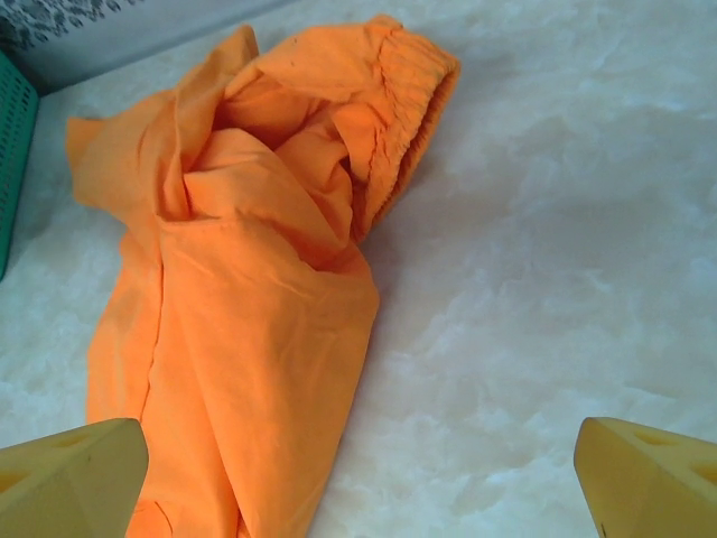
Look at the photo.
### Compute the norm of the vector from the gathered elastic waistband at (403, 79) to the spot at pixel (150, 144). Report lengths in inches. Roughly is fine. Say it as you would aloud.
Six inches

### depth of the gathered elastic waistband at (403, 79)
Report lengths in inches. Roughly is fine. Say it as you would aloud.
Nine inches

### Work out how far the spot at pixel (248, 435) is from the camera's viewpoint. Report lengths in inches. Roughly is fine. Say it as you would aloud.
Eight inches

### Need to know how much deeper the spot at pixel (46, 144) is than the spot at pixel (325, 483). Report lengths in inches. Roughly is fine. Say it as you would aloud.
Ten inches

